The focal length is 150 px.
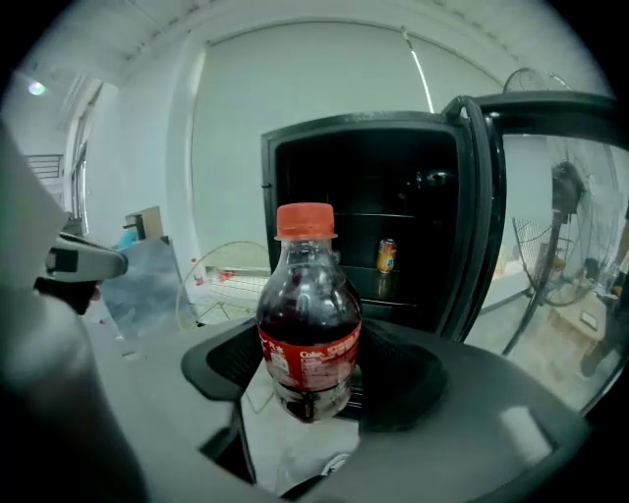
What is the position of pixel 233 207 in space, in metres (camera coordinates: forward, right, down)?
(0.915, -0.528, -0.249)

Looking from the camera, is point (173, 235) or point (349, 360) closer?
point (349, 360)

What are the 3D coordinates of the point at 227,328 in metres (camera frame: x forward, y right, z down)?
(0.069, -0.046, 0.046)

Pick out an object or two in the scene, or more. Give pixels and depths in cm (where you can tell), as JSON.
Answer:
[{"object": "open door", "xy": [494, 217]}, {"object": "fridge", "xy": [367, 186], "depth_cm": 47.3}, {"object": "soda bottle", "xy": [307, 314], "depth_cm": 6.0}, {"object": "orange can", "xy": [386, 254], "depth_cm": 46.1}]

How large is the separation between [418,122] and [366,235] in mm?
386

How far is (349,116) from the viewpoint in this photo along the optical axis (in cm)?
19.4

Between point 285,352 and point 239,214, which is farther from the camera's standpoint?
point 239,214

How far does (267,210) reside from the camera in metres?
0.289

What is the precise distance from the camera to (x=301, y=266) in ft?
0.232

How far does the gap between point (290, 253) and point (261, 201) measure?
92.0 centimetres

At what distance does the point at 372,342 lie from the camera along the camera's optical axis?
0.068 m

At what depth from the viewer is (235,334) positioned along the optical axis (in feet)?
0.208

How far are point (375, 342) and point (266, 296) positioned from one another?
0.204ft

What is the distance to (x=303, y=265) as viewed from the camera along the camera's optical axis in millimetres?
71

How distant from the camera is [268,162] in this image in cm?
26.3

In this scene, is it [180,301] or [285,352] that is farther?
[180,301]

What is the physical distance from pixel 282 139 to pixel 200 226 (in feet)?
3.491

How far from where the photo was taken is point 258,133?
77.6cm
